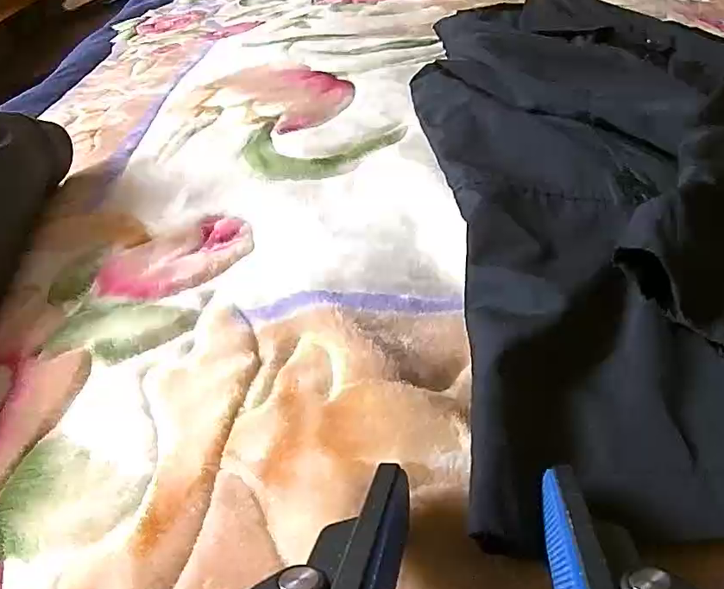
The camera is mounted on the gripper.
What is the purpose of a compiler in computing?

A compiler translates source code into a form that a computer can execute.

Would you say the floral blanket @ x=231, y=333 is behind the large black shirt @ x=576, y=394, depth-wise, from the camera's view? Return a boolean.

true

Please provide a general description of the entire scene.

A black garment lies on the right side of a plush blanket decorated with pink flowers and green leaves. Two gripper jaws, one of which has a blue inner surface, extend into view from the bottom edge. A dark object is partly visible at the left edge, and bright light falls across the middle of the blanket.

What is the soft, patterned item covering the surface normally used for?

Keeping people warm

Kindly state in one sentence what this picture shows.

The picture shows a gripper positioned in front of a dark piece of clothing that is spread on a soft, flower-patterned blanket.

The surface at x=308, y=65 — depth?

about 44.7cm

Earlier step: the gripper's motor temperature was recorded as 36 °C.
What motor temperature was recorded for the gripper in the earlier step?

36 °C

